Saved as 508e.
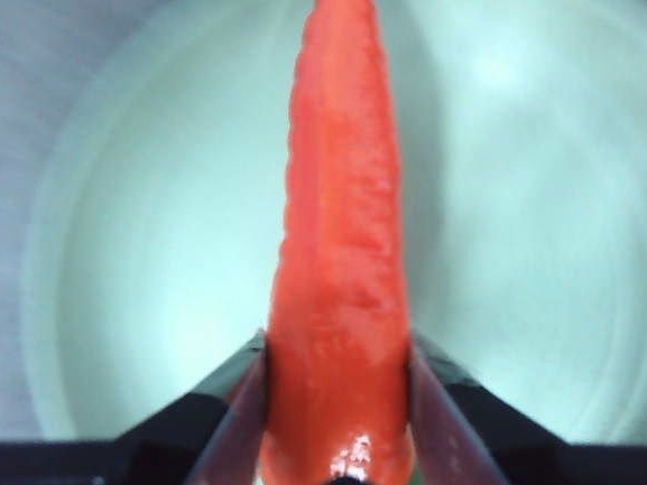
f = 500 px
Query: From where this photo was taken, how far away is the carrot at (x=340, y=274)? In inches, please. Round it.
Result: 5 in
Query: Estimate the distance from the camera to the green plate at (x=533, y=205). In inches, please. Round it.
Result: 6 in
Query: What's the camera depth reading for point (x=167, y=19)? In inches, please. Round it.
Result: 7 in
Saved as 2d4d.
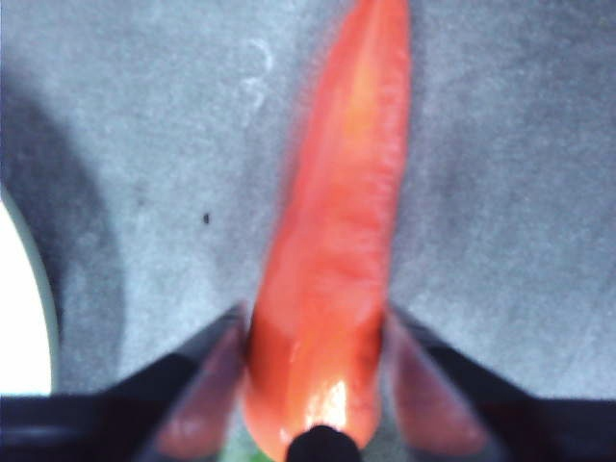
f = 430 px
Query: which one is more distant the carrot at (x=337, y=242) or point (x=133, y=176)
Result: point (x=133, y=176)
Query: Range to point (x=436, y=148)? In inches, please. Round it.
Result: 6 in
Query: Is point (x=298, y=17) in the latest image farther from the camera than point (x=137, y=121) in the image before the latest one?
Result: no
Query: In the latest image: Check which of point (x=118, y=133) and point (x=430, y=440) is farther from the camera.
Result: point (x=118, y=133)
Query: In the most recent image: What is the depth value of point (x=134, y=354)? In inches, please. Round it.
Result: 4 in
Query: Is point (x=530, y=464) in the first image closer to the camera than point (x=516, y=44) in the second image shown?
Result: yes
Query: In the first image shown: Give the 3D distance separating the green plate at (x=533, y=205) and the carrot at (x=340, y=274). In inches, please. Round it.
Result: 3 in
